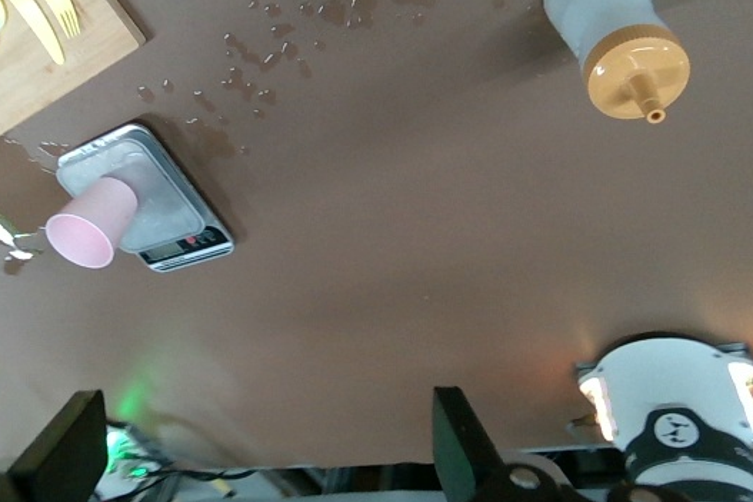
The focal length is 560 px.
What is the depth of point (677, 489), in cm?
53.5
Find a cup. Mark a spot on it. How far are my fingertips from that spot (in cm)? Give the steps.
Where the fingertips would meet: pixel (271, 395), depth ≈ 16.4 cm
Cup: pixel (86, 230), depth ≈ 57.0 cm
Forward = object depth − fingertip depth = 57.0 − 16.4 = 40.6 cm
Right of the fingertips ≈ -21.8 cm
Down from the fingertips ≈ -2.1 cm
Straight-line distance = √(forward² + right² + down²) = √(40.6² + (-21.8)² + (-2.1)²) = 46.1 cm
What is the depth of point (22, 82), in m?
0.607
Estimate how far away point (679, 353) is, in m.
0.627
